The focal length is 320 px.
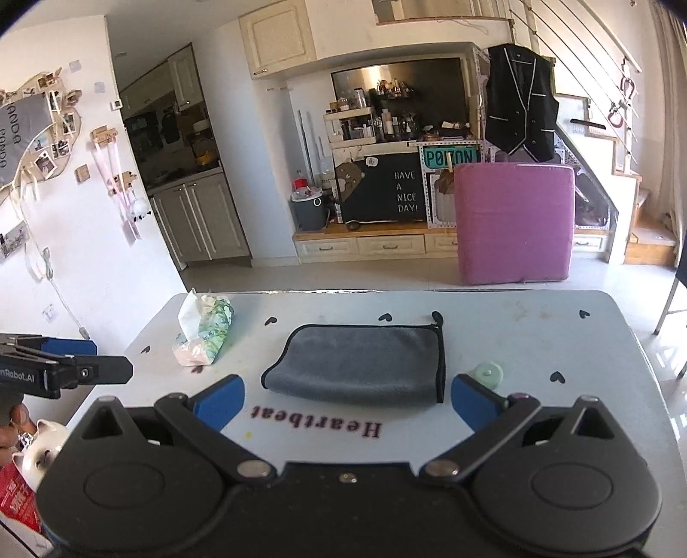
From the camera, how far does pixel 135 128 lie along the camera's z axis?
7.747 feet

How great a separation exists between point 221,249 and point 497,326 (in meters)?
2.680

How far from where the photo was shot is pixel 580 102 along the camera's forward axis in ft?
4.282

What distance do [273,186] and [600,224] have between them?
8.064 feet

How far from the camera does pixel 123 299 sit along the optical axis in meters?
1.101

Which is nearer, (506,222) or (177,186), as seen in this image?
(506,222)

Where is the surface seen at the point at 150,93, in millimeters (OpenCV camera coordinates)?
(-1751, -1799, 1963)

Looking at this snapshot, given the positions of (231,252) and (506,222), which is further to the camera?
(231,252)

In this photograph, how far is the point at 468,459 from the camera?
5.8cm

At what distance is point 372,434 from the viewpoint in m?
0.440

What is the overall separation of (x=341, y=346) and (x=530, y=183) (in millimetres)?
1629

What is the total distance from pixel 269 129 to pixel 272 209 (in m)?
0.629

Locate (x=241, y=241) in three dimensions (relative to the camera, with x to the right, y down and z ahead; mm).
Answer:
(-944, -489, 2648)

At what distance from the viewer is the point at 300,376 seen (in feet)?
1.758

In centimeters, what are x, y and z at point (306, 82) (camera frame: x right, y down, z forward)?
(-34.9, -172.8, 212.6)

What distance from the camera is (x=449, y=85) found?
189.4cm

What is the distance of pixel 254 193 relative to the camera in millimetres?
2308

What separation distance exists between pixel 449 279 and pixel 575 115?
1425 mm

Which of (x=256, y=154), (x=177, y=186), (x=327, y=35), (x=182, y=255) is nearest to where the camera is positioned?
(x=327, y=35)

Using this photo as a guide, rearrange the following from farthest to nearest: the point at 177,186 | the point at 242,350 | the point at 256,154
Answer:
1. the point at 177,186
2. the point at 256,154
3. the point at 242,350

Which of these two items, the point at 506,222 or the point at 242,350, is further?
the point at 506,222

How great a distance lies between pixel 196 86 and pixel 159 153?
126.5 cm

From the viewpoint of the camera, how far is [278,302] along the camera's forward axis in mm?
778
